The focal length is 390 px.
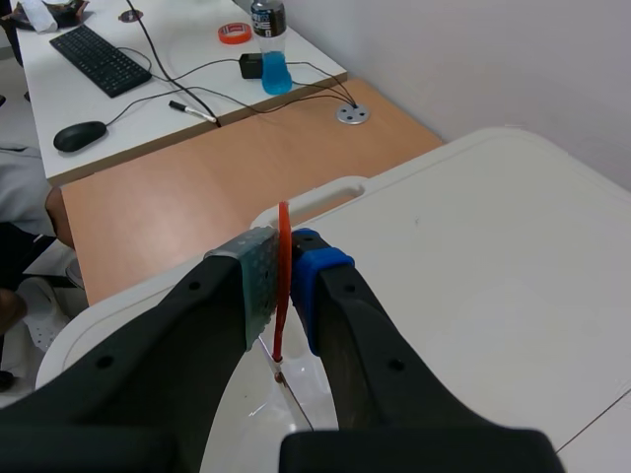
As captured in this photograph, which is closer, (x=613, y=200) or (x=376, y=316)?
(x=376, y=316)

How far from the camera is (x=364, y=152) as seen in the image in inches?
30.40

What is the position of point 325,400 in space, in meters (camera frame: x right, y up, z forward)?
(0.004, -0.119, 0.274)

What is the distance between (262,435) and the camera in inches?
10.28

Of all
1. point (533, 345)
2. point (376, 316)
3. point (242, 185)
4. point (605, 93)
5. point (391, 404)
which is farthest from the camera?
point (242, 185)

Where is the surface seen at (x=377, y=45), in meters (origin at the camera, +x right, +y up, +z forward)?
(0.123, 0.413, 0.841)

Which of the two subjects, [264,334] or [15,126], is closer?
[264,334]

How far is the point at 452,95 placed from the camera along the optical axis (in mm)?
716

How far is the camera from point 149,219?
681mm

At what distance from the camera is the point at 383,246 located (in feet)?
1.167

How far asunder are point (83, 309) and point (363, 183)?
1336 millimetres

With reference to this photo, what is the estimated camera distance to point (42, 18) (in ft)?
3.763

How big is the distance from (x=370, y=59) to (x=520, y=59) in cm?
39.0

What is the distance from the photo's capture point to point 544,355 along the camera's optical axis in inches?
11.35

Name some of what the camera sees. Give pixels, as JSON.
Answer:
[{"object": "orange handle", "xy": [284, 222]}]

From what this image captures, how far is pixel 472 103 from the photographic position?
68.4 centimetres

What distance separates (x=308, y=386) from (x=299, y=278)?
0.637ft

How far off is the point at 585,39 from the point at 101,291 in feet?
2.512
